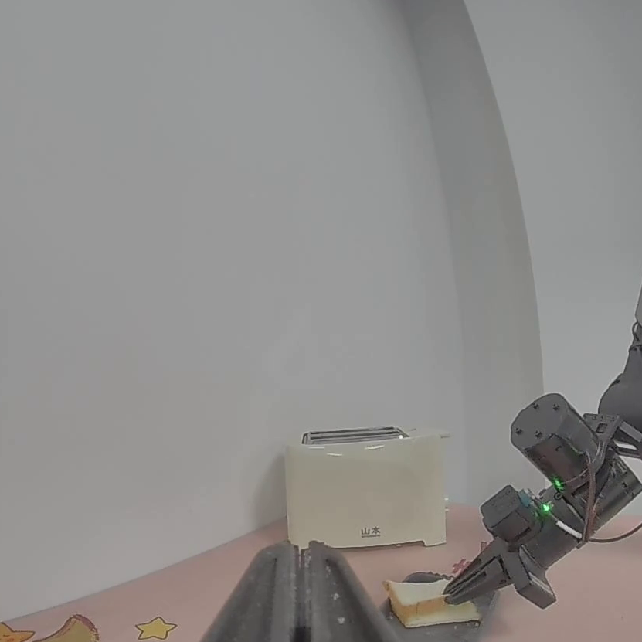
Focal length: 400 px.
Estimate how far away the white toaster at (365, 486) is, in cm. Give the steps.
Actual span ≈ 21.9 cm
Edges: (286, 489), (444, 485)
Span in the image = √((444 − 286)² + (489 − 485)²) = 158 px
Depth = focal length × actual span ÷ span in the image = 400 × 21.9 ÷ 158 = 55.4 cm
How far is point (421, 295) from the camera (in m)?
1.210
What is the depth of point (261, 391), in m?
0.669
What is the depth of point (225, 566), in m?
0.504
